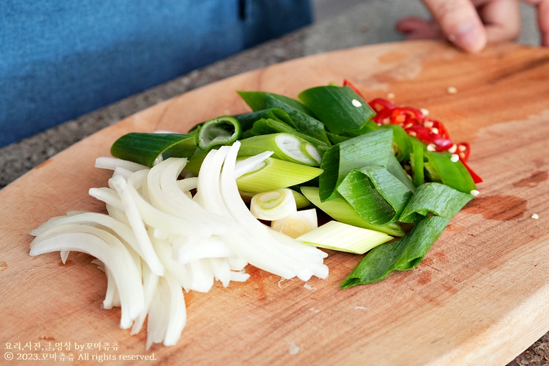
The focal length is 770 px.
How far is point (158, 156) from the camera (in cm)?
38.4
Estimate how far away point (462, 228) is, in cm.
38.0
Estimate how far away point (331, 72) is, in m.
0.512
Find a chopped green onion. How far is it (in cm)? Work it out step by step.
Pixel: (397, 253)
Edge pixels: (341, 288), (448, 221)
Span in the image = sqrt((448 - 341)^2 + (288 - 221)^2) = 126 px
Physical span: about 5.8 cm
Distance from the camera = focal length * physical span / span in the image = 770 * 5.8 / 126 = 35.4 cm
